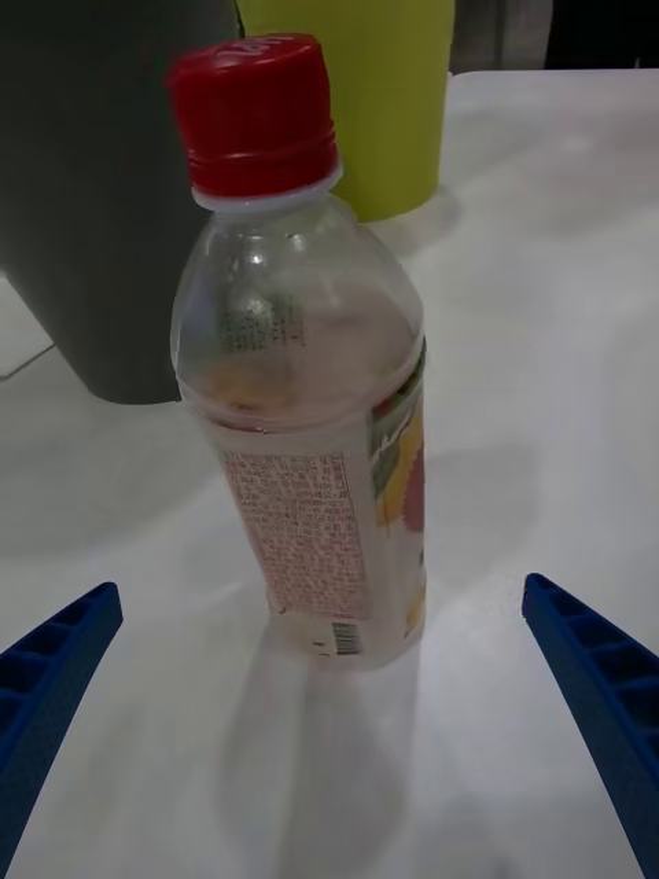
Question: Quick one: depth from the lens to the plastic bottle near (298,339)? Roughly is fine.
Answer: Approximately 117 mm.

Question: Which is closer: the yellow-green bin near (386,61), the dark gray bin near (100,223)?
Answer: The dark gray bin.

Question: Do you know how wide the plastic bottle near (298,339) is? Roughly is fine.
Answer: Approximately 63 mm.

